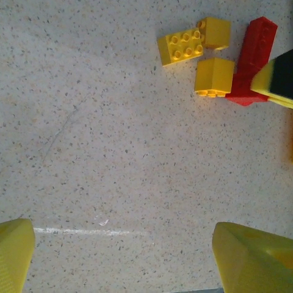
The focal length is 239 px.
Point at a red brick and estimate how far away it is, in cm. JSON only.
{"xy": [251, 61], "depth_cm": 31.2}
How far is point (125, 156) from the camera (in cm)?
28.6
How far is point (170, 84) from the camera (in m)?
0.296
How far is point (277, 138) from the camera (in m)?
0.387
